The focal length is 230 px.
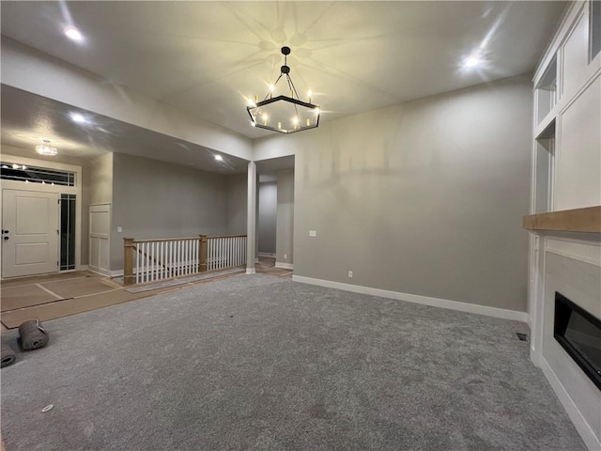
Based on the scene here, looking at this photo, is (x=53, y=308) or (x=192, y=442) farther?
(x=53, y=308)

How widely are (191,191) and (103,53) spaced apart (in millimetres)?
4734

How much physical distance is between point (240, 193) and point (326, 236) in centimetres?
432

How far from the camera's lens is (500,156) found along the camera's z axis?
3346mm

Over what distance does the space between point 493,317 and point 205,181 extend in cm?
789

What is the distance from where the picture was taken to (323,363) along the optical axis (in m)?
2.21

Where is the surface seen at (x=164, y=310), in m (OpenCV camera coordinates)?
(-2.03, 1.27, 3.50)

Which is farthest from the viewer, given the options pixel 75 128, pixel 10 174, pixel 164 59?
pixel 10 174

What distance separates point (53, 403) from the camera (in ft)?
5.56

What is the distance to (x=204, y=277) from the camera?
220 inches

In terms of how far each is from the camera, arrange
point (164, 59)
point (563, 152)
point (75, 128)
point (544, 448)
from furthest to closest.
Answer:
point (75, 128)
point (164, 59)
point (563, 152)
point (544, 448)

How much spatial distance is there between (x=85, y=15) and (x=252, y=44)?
1656 mm

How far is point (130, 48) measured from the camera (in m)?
2.83

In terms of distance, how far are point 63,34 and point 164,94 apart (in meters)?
1.32

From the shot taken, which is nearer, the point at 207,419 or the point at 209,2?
the point at 207,419

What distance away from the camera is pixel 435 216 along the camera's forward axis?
3.79 m

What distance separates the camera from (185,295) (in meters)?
4.23

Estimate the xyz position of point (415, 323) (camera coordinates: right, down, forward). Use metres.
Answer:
(1.52, 1.29, 3.09)

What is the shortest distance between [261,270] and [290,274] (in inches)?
38.4

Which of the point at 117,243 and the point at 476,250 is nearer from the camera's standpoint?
the point at 476,250

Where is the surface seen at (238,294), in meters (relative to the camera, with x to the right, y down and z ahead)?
(-1.14, 1.26, 4.29)

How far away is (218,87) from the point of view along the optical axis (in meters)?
3.65

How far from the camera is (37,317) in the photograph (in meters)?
3.22
